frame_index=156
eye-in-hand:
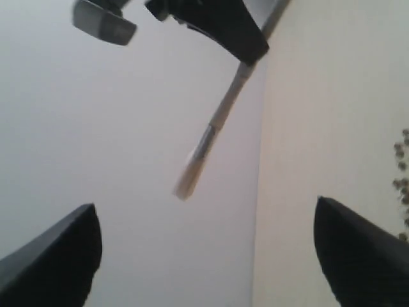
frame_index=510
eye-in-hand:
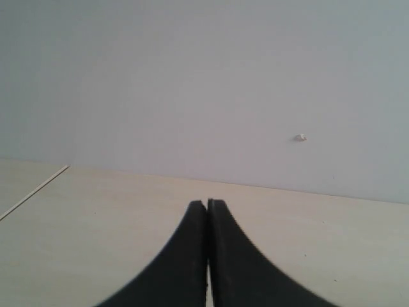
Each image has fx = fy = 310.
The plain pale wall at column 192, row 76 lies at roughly 24.2in from the camera.
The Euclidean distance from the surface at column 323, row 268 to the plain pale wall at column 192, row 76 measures 15.6in.
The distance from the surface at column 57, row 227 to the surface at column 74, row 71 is 11.9in.
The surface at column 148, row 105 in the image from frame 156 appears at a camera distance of 24.1in.
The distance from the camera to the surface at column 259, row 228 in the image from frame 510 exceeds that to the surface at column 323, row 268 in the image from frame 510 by 3.4in.
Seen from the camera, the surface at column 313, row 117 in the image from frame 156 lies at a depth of 20.9in.
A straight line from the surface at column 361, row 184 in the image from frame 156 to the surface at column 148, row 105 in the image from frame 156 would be 15.5in long.
